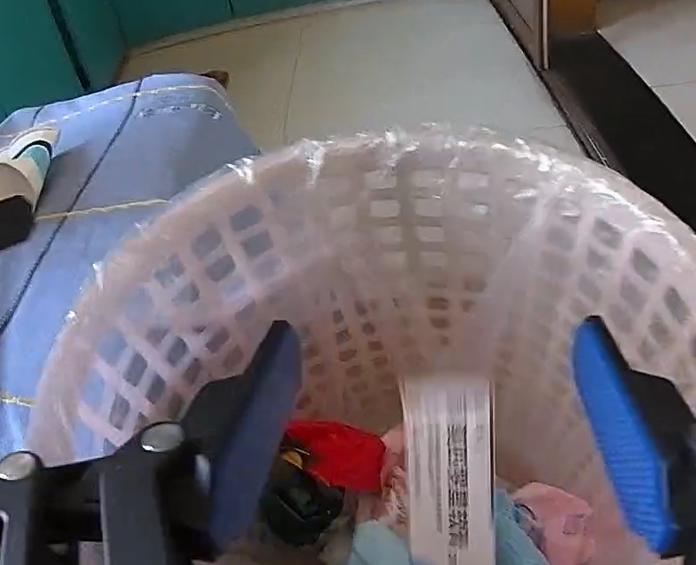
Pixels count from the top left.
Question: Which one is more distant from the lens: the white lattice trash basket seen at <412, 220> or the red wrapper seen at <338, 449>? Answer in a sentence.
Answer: That's the red wrapper.

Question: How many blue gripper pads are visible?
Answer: There are two blue gripper pads.

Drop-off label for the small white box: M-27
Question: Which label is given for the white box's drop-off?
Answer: M-27

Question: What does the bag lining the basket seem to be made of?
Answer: It seems to be made of thin, clear plastic.

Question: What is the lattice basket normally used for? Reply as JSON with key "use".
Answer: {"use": "holding trash"}

